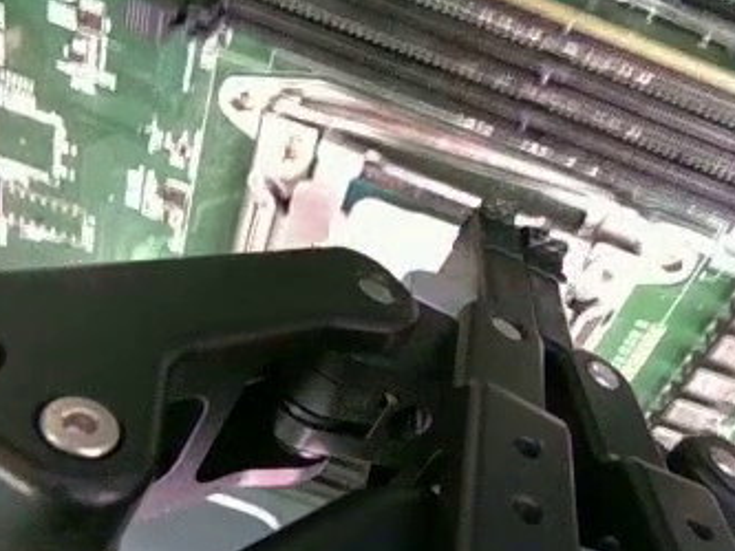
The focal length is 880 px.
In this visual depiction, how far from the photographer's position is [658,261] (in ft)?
0.586

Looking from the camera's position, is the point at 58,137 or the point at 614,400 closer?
the point at 614,400

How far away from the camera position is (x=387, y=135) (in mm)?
174

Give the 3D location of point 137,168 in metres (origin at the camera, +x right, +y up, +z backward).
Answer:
(-0.050, 0.023, -0.197)

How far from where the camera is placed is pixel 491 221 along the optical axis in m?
0.154

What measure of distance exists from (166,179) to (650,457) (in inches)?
5.03

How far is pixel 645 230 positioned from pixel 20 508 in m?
0.138

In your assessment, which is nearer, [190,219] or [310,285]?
[310,285]

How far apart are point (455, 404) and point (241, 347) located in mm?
24

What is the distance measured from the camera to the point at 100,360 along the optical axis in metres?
0.081

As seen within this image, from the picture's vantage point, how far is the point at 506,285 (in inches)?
5.28

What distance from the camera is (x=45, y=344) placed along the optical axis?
80 millimetres

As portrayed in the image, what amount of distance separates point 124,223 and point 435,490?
0.138 metres

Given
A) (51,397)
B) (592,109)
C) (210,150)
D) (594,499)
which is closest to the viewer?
(51,397)

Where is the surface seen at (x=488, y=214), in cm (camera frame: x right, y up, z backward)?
(2.2, 1.1, -15.6)

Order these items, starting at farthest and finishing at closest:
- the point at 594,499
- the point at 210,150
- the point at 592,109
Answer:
the point at 210,150, the point at 592,109, the point at 594,499

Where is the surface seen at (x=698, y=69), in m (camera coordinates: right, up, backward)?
(0.047, 0.029, -0.123)

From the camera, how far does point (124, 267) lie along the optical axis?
0.309 ft

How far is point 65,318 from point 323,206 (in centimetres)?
10.3

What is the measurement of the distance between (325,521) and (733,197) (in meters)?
0.120

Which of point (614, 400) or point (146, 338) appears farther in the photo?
point (614, 400)

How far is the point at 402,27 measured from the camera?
0.529 feet

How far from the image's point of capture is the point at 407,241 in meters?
0.184
